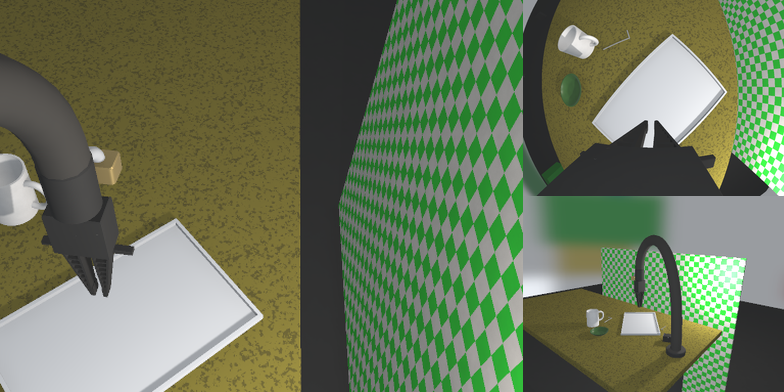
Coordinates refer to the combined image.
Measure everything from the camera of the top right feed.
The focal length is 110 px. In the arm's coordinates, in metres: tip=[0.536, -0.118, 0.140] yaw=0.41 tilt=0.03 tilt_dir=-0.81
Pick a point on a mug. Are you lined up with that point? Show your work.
Mug: pixel (577, 44)
Spot straight below the gripper: (653, 110)
Gap right in the image ≈ -0.174 m
Gap up in the image ≈ 0.163 m
Image right, in the arm's axes = (cos(yaw), sin(yaw)) = (cos(0.41), sin(0.41)) = (0.917, 0.399)
Image up, in the arm's axes = (-sin(yaw), cos(yaw)) = (-0.399, 0.917)
Move = gap right × image right + gap up × image up = -0.174 × (0.917, 0.399) + 0.163 × (-0.399, 0.917) = (-0.225, 0.080) m
New position = tip + move = (0.536, -0.118) + (-0.225, 0.080) = (0.311, -0.038) m
Length of the move = √((-0.225)² + 0.080²) = 0.239 m
Lined up (within 0.02 m)? 0.239 ≥ 0.02, so no
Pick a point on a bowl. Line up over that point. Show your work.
Bowl: pixel (570, 90)
Spot straight below the gripper: (653, 110)
Gap right in the image ≈ -0.254 m
Gap up in the image ≈ 0.059 m
Image right, in the arm's axes = (cos(yaw), sin(yaw)) = (cos(0.41), sin(0.41)) = (0.917, 0.399)
Image up, in the arm's axes = (-sin(yaw), cos(yaw)) = (-0.399, 0.917)
Move = gap right × image right + gap up × image up = -0.254 × (0.917, 0.399) + 0.059 × (-0.399, 0.917) = (-0.256, -0.047) m
New position = tip + move = (0.536, -0.118) + (-0.256, -0.047) = (0.280, -0.165) m
Length of the move = √((-0.256)² + (-0.047)²) = 0.260 m
Lined up before the move (within 0.02 m)? 0.260 ≥ 0.02, so no
